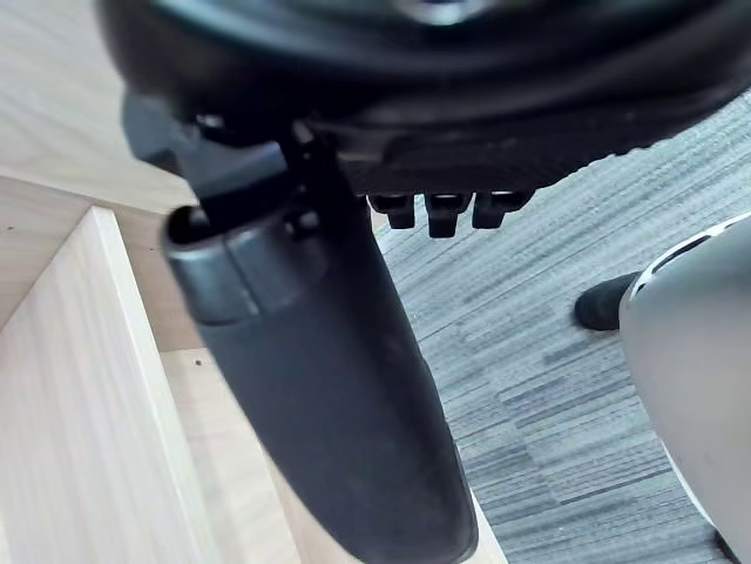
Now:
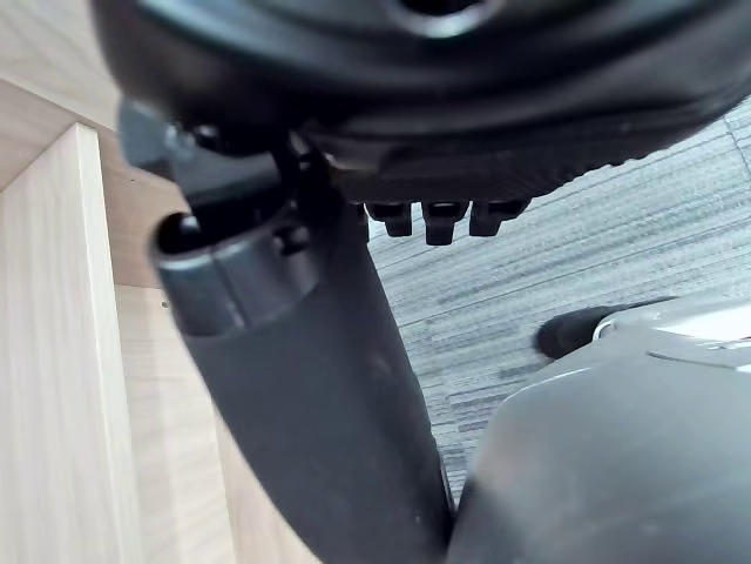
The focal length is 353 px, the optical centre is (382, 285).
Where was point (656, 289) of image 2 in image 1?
[685, 239]
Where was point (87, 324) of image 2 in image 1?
[140, 395]
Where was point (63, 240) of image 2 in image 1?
[102, 318]
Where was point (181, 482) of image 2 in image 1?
[250, 535]
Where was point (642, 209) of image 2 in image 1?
[649, 164]
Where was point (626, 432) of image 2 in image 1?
out of view
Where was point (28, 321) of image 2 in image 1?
[82, 404]
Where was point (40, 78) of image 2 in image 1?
[52, 170]
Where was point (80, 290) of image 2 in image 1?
[127, 363]
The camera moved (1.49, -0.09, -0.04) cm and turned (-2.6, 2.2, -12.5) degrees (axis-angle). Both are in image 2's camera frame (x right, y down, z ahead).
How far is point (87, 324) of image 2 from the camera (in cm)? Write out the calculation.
Same point in image 1: (140, 395)
Lens distortion: small
Corrected for the turn = (140, 395) rotated by (2.6, -2.2, 12.5) degrees = (105, 324)
Shift in x = 105 - 87 = 18 px
Pixels from centre = 105 - 382 = -277 px
Depth = (focal length · move right - pixels from centre · move ahead) / shift = (353 · 1.49 - (-277) · (-0.04)) / 18 = (525.97 - 11.08) / 18 = 514.89 / 18 = 28.6 cm
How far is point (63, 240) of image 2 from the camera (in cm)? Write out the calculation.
Same point in image 1: (102, 318)
Lens distortion: small
Corrected for the turn = (102, 318) rotated by (2.6, -2.2, 12.5) degrees = (80, 238)
Shift in x = 80 - 63 = 17 px
Pixels from centre = 80 - 382 = -302 px
Depth = (focal length · move right - pixels from centre · move ahead) / shift = (353 · 1.49 - (-302) · (-0.04)) / 17 = (525.97 - 12.08) / 17 = 513.89 / 17 = 30.2 cm
